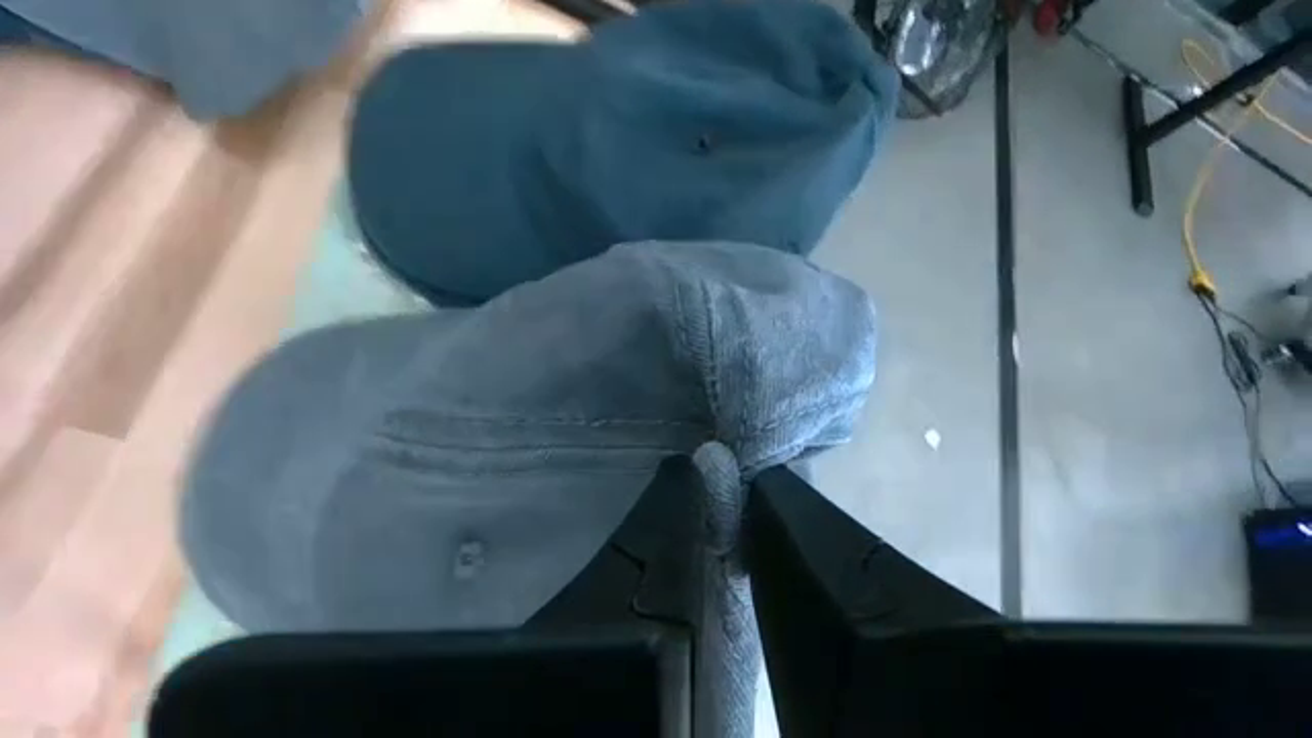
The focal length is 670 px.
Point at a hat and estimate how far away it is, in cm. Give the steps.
Pixel: (685, 130)
Endpoints: (352, 185), (893, 104)
Apparent size = sqrt((893 - 352)^2 + (185 - 104)^2) = 547 px
Real size ≈ 22.7 cm
Depth = focal length * real size / apparent size = 670 * 22.7 / 547 = 27.8 cm
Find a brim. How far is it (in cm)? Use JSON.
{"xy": [458, 105], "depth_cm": 29.6}
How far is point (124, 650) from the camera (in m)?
0.338
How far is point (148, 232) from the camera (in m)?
0.404
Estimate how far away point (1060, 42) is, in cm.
281.8
